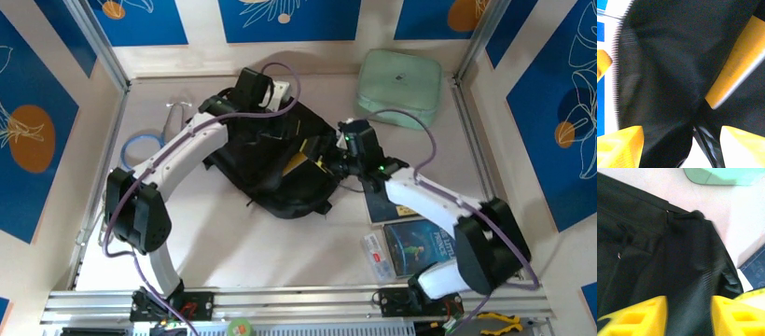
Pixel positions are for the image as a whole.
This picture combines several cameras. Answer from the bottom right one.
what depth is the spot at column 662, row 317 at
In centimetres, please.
8.6 cm
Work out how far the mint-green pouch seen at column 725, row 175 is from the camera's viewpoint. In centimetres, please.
34.2 cm
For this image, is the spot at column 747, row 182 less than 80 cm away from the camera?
yes
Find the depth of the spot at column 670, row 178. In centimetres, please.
34.3 cm
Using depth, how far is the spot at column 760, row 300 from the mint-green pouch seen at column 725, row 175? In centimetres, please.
31.2 cm
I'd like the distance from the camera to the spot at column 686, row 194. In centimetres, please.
34.6 cm
